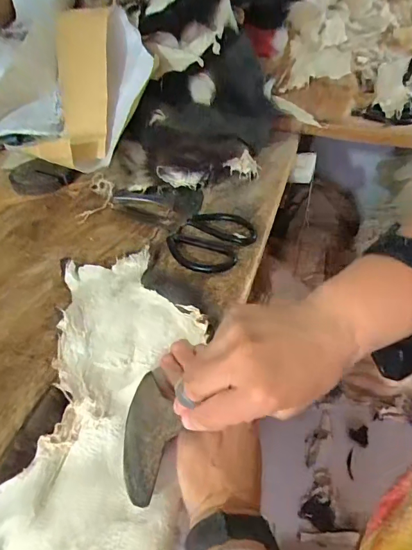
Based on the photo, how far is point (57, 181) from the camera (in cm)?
63.8

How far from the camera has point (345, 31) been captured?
833 mm

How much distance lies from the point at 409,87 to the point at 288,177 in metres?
0.385

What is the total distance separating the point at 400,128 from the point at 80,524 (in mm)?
841

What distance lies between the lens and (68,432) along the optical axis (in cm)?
34.3

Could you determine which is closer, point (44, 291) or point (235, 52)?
point (44, 291)

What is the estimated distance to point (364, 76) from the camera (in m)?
0.919

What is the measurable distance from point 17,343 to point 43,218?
0.229 meters

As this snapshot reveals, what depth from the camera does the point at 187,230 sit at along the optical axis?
564 mm

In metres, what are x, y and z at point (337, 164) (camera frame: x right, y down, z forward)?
(0.450, -0.377, 1.380)

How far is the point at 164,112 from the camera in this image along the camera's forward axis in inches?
25.18

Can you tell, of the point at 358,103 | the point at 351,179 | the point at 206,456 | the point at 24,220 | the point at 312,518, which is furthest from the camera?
the point at 351,179

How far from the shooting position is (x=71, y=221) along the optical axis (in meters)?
0.588

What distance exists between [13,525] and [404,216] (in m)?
1.282

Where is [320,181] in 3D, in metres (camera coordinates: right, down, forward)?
(0.400, -0.326, 1.413)

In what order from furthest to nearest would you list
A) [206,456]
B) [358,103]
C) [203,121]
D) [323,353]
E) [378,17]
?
[378,17]
[358,103]
[203,121]
[206,456]
[323,353]

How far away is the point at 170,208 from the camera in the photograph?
611 millimetres

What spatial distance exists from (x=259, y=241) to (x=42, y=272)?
0.286 meters

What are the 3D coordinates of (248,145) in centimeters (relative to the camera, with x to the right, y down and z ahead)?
(6.8, -21.1, 65.9)

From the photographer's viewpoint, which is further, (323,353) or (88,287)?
(88,287)

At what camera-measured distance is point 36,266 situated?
0.527 metres

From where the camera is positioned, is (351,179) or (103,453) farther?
(351,179)

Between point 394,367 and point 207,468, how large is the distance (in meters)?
0.166
